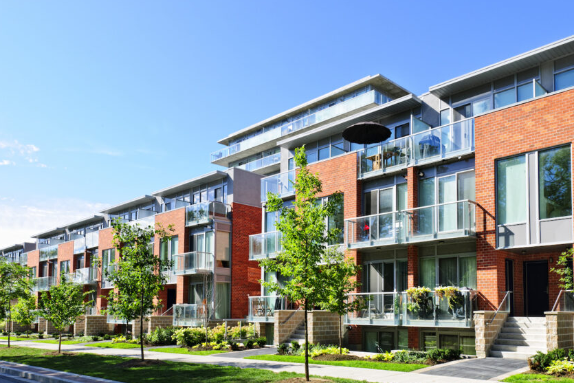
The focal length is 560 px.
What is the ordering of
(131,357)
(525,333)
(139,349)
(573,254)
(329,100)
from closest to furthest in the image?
(573,254) < (525,333) < (131,357) < (139,349) < (329,100)

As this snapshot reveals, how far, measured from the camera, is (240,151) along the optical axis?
5224cm

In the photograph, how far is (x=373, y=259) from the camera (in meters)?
23.6

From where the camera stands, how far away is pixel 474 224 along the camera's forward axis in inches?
765

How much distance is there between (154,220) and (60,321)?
538 inches

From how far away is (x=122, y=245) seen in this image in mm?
37008

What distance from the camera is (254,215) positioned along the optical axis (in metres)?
35.1

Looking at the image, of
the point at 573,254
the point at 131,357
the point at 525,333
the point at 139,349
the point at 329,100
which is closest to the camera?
the point at 573,254

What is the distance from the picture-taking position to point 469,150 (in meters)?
20.1

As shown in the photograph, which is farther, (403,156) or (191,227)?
(191,227)

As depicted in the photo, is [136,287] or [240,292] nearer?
[136,287]

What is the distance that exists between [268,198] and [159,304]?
32.0 feet

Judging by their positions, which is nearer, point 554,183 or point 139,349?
point 554,183

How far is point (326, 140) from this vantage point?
2791 centimetres

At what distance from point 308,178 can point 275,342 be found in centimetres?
1152

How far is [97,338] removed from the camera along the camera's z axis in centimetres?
3607

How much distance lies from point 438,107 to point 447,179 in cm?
358

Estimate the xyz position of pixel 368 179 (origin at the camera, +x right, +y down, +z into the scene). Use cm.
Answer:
(351, -51, 2405)

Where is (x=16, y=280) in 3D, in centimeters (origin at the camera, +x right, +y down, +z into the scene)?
(-1588, 521, 3318)

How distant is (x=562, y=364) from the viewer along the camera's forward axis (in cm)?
1342

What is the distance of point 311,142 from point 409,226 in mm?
9390

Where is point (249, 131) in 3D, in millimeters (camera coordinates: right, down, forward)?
(-3681, -5952, 55753)

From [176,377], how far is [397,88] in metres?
34.8
